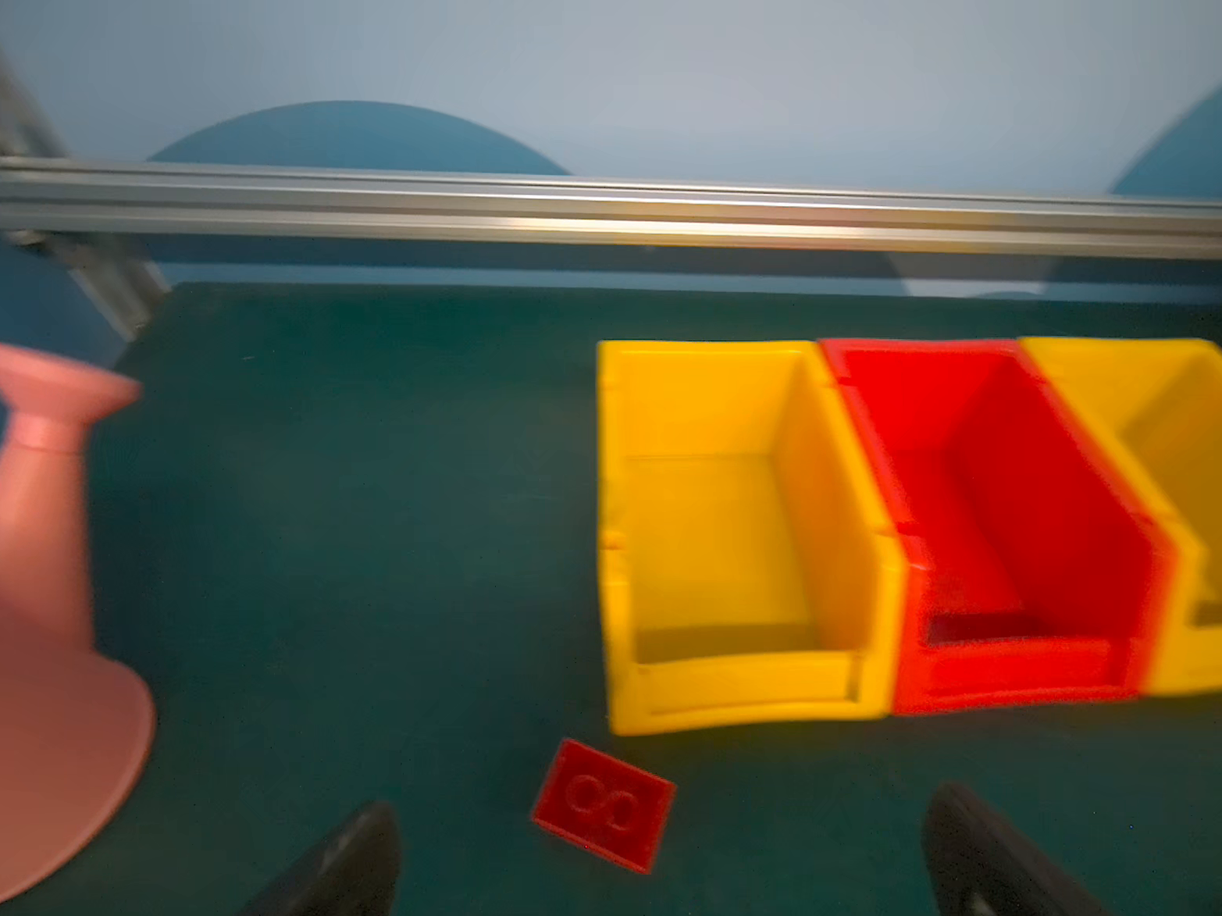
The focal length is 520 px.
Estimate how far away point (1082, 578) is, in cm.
24.6
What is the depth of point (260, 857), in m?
0.204
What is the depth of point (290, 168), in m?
0.363
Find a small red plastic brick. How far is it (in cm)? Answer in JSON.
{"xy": [603, 803], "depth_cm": 21.5}
